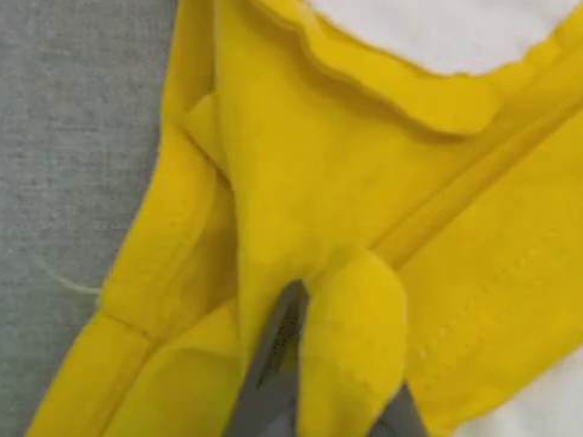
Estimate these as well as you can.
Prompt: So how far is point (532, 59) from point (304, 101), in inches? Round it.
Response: About 2 in apart.

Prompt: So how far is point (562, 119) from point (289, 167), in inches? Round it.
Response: About 2 in apart.

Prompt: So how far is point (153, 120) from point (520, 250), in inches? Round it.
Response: About 3 in apart.

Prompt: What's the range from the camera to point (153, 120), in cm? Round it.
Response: 12 cm from the camera.

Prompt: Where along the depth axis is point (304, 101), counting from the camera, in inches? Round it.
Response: 4 in from the camera.

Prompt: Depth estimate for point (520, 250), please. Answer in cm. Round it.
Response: Estimated at 11 cm.

